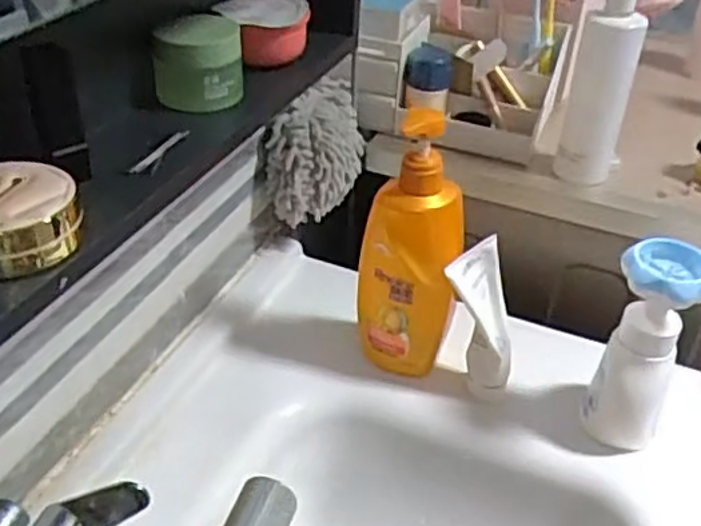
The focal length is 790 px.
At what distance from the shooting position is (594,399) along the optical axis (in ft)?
2.33

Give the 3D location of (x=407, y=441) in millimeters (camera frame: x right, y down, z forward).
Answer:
(54, 168, 742)

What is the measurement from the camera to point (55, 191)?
411mm

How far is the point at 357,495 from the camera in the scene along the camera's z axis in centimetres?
75.2

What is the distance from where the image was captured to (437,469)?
738 millimetres

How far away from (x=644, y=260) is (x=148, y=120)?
40.7cm

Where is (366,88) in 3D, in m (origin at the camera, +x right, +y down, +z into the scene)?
(0.018, -0.195, 0.881)

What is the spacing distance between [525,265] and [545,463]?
27.1 cm

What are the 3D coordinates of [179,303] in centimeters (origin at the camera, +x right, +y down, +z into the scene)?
(-16.2, 3.9, 74.5)

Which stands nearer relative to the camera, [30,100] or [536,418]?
[30,100]

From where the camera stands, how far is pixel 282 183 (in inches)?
31.95

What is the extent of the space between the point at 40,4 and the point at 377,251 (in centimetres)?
239.2

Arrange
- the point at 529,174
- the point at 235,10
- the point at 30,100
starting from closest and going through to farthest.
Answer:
the point at 30,100 < the point at 235,10 < the point at 529,174

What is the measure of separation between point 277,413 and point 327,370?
8.6cm

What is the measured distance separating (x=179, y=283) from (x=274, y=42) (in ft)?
0.82

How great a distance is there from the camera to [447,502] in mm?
737

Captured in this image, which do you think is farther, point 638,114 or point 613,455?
point 638,114

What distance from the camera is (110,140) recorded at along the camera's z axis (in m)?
0.56

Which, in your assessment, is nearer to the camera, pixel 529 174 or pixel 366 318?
pixel 366 318

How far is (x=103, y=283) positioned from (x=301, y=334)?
258mm

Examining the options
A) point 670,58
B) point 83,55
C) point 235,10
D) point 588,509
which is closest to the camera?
point 83,55

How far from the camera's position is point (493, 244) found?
2.343 ft

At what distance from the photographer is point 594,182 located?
2.761ft
